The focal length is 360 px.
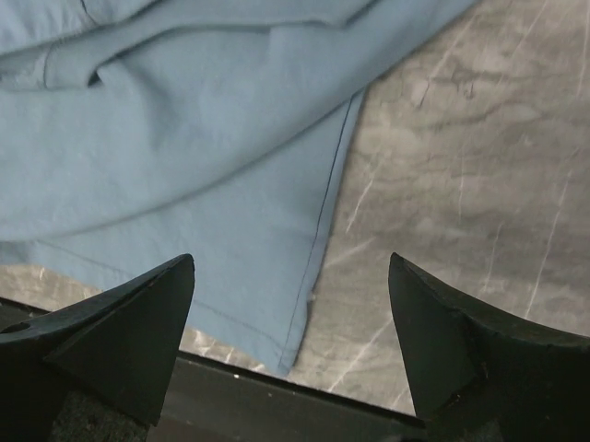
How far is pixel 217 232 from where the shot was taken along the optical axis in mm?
218

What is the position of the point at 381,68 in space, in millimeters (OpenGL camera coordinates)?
(35, 68, -161)

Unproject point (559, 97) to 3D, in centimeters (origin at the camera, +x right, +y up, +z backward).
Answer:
(10.6, 5.0, -14.8)

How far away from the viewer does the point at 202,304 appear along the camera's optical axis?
0.242m

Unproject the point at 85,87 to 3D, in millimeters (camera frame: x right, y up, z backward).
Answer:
(-125, 76, -206)

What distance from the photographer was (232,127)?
0.626ft

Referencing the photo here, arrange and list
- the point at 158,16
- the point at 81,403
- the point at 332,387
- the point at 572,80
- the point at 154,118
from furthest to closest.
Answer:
the point at 332,387
the point at 154,118
the point at 158,16
the point at 572,80
the point at 81,403

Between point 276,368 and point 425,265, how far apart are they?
0.412ft

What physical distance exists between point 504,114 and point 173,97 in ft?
0.533

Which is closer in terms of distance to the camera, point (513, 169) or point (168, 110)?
point (513, 169)

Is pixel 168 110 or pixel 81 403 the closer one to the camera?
pixel 81 403

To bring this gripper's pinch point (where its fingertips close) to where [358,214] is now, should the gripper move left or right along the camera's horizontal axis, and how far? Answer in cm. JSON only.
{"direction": "right", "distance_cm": 3.4}

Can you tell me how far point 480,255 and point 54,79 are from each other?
0.839 ft

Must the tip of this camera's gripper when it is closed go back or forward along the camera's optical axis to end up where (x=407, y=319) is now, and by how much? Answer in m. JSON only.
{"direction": "back", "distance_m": 0.028}

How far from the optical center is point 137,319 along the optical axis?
0.099 meters

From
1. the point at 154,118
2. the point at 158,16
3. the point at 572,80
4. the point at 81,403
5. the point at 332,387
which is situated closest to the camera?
the point at 81,403

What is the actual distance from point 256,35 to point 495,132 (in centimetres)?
11.8

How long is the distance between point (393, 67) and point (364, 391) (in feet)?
0.633

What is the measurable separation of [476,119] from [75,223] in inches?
9.93

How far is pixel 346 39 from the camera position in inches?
6.34

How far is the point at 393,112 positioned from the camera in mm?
167

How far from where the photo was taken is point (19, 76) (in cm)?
21.4

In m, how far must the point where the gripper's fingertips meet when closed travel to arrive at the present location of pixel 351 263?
0.061

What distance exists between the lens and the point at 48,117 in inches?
8.69

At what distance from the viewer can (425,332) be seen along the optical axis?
10.2 cm

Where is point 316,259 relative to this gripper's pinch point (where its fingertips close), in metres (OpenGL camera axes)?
(0.013, -0.004, -0.056)

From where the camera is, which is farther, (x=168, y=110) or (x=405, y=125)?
(x=168, y=110)
